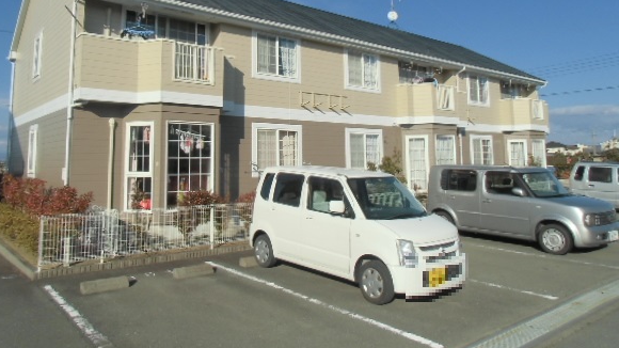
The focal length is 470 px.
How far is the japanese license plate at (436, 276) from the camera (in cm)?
547.8
